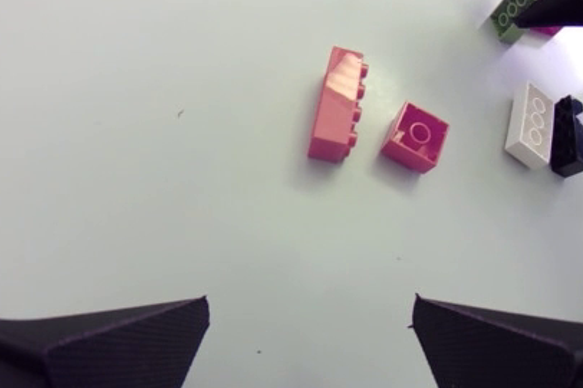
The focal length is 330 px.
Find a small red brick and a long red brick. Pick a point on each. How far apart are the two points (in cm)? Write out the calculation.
Small red brick: at (417, 138), depth ≈ 18.8 cm
Long red brick: at (338, 104), depth ≈ 16.8 cm
Offset across the image ≈ 5.2 cm
Depth offset = 18.8 - 16.8 = 2.0 cm
Total distance = √(offset across the image² + depth offset²) = √(5.2² + 2.0²) = 5.6 cm
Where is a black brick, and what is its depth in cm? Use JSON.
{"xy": [569, 135], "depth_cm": 18.9}
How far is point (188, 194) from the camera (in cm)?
18.5
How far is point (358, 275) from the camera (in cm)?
18.7
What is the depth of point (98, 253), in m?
0.17
